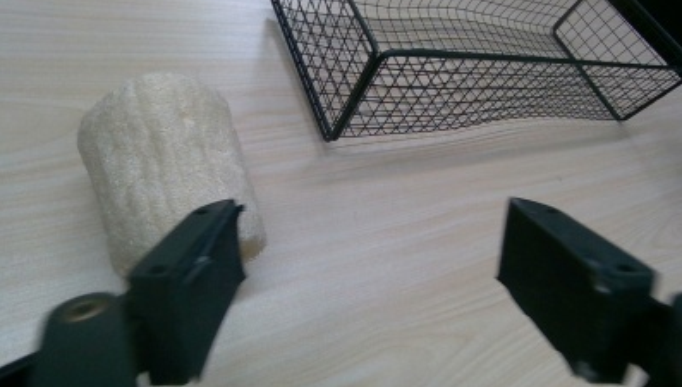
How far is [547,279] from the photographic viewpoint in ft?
0.262

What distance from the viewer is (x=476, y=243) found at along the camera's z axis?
256 millimetres

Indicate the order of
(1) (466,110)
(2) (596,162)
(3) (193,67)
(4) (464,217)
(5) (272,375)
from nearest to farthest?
1. (5) (272,375)
2. (3) (193,67)
3. (4) (464,217)
4. (1) (466,110)
5. (2) (596,162)

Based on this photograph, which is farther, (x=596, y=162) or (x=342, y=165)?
(x=596, y=162)

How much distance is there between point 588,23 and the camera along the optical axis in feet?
1.687

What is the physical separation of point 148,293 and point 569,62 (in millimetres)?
286

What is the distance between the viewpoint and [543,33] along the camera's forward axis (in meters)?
0.453

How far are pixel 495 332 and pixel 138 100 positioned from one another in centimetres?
22.7

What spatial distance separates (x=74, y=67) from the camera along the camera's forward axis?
213 millimetres

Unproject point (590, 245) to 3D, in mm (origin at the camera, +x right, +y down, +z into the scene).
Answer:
(50, 10, 74)

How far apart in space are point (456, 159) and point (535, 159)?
8.8 centimetres

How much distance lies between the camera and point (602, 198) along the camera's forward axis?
333 mm

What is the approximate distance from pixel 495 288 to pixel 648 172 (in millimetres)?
268

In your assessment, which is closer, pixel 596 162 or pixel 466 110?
pixel 466 110

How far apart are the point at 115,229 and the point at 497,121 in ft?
1.006

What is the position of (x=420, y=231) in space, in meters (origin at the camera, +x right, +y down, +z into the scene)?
(0.051, 0.025, 0.243)

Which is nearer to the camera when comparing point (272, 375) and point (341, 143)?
point (272, 375)

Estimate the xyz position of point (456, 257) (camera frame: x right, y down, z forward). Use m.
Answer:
(0.075, 0.041, 0.243)

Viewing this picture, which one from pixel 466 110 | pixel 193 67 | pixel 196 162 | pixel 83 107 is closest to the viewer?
pixel 196 162

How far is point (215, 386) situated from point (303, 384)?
40mm

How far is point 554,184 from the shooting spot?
1.044 feet

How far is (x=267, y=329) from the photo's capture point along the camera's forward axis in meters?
0.181

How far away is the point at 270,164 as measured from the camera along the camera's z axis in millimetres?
228
